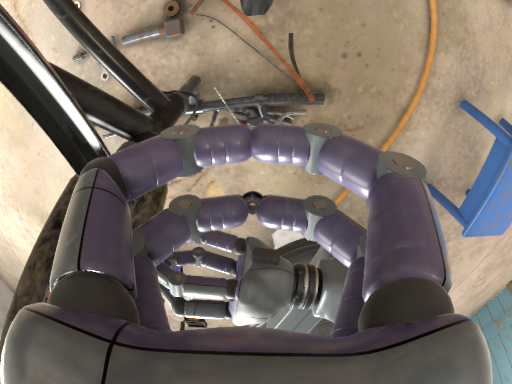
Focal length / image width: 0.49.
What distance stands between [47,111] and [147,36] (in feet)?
1.107

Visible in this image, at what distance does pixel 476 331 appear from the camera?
0.084 feet

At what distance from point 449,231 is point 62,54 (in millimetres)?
1365

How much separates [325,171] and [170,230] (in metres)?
0.081

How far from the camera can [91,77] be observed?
45.3 centimetres

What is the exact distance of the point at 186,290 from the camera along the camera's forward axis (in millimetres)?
245

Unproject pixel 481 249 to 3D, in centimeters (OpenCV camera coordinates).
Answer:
(113.8, 29.0, 88.4)

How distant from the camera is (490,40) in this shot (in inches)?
14.23

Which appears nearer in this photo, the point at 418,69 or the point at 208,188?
the point at 418,69

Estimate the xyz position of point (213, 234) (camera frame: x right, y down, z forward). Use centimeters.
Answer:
(-5.5, 5.5, 32.1)

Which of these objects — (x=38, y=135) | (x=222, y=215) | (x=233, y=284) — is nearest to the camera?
(x=222, y=215)

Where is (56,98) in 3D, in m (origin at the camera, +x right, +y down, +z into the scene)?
(-0.165, -0.077, 0.152)

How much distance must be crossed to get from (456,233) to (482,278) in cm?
81.6

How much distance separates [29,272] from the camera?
148 millimetres

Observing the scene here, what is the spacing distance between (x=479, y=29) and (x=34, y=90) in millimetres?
835

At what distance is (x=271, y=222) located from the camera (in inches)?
5.45

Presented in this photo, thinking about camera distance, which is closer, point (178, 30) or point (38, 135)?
point (178, 30)

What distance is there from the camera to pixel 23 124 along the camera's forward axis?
1.641ft

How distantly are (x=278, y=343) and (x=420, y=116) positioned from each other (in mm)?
668

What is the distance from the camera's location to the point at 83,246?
4.8 centimetres

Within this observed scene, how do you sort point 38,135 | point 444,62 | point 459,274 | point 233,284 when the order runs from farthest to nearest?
point 459,274, point 38,135, point 444,62, point 233,284

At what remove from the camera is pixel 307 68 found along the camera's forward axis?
18.33 inches
